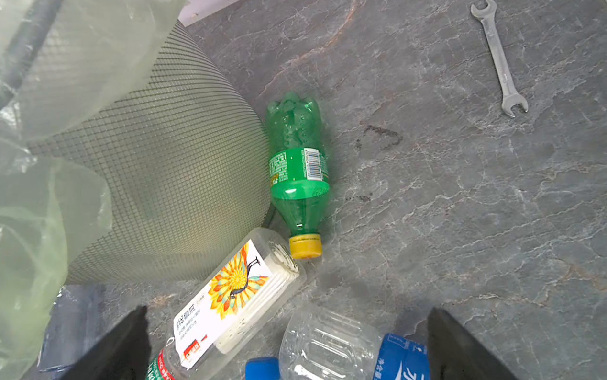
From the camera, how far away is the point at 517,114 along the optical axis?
1.026ft

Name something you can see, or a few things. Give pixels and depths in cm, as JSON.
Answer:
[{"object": "wrench", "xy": [498, 57], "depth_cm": 32.9}, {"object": "green bottle", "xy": [297, 161], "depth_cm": 31.8}]

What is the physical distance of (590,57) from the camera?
0.993ft

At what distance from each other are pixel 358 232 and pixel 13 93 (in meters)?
0.289

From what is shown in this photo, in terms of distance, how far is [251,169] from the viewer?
12.81 inches

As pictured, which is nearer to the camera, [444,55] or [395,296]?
[395,296]

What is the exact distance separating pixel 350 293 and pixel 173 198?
189mm

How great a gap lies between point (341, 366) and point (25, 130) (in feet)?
0.800

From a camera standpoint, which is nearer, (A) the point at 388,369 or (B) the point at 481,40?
(A) the point at 388,369

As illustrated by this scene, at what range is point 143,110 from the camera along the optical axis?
0.191m

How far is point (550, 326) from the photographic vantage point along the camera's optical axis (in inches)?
10.71

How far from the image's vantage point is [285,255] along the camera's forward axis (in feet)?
1.101

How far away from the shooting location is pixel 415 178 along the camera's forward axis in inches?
13.06

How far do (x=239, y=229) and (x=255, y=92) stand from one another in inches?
7.52

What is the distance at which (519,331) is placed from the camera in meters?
0.278

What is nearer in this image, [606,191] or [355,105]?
[606,191]

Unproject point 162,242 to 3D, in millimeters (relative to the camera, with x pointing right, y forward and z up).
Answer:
(-110, 253, -37)

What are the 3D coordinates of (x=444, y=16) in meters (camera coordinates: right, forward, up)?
(0.163, 0.362, 0.189)
